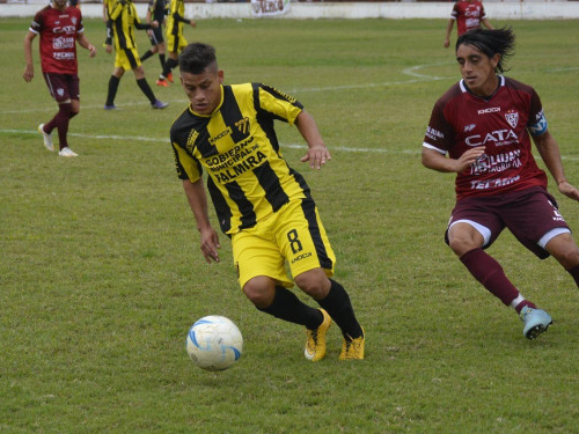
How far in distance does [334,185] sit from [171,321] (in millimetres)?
4186

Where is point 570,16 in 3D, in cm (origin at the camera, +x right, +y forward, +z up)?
(1210, 4029, 864)

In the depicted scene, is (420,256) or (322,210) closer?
(420,256)

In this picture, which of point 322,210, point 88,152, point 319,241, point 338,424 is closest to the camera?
point 338,424

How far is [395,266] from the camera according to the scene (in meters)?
6.76

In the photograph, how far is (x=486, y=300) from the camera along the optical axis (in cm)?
600

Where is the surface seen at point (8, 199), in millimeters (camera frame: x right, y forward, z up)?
(-2773, 9076, 172)

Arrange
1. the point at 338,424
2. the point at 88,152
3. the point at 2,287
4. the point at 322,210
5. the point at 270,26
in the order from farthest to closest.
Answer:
1. the point at 270,26
2. the point at 88,152
3. the point at 322,210
4. the point at 2,287
5. the point at 338,424

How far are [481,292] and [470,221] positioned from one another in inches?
38.0

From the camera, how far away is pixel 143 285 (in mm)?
6408

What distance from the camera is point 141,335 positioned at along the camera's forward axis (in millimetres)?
5416

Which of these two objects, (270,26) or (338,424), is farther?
(270,26)

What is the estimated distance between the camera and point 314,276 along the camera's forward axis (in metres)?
4.81

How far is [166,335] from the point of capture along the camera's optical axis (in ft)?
17.8

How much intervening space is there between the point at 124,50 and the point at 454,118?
11.5m

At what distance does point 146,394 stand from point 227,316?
4.25 feet

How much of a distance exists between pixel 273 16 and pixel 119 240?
39.0 metres

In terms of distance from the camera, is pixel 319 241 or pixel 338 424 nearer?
pixel 338 424

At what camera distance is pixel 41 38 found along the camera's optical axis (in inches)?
474

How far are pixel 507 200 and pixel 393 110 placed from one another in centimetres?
962

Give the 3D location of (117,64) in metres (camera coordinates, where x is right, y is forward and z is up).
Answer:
(-2.99, 16.02, 2.66)

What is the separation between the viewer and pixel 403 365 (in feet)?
16.0

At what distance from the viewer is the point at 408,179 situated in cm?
974
